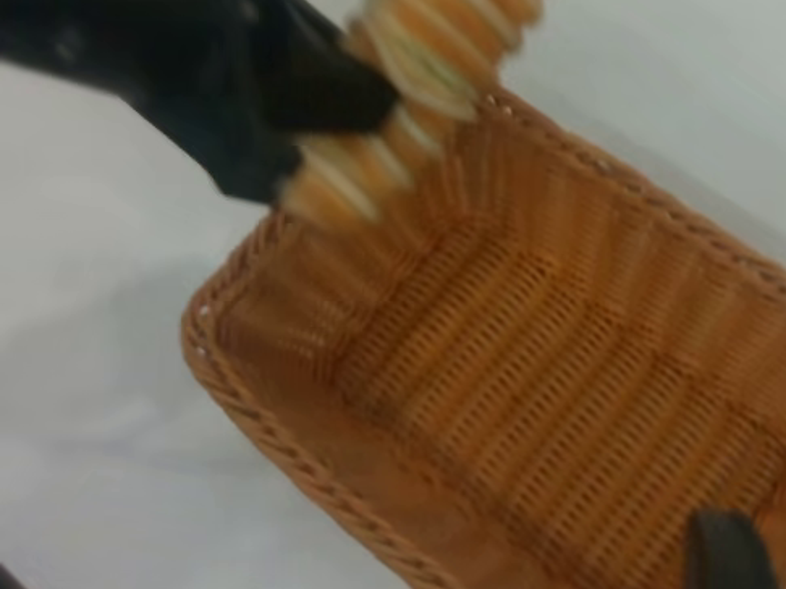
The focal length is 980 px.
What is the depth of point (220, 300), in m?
0.443
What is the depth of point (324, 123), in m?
0.338
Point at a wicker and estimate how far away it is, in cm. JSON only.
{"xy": [544, 363], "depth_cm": 50.8}
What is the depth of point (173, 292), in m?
0.555
